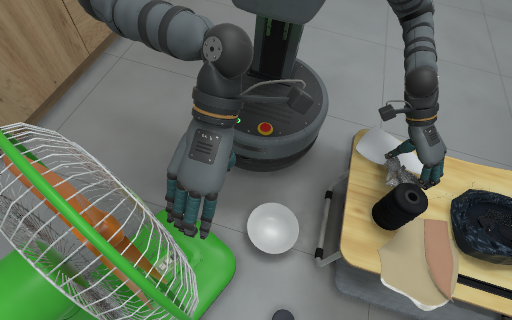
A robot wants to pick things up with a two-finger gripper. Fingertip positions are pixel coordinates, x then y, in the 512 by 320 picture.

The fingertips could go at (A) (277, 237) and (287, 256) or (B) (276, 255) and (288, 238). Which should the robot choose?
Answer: A

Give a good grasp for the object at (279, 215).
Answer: [[281, 234], [298, 242]]

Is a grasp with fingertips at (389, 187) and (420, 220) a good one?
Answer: Yes

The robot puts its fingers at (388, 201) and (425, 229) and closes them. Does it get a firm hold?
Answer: No

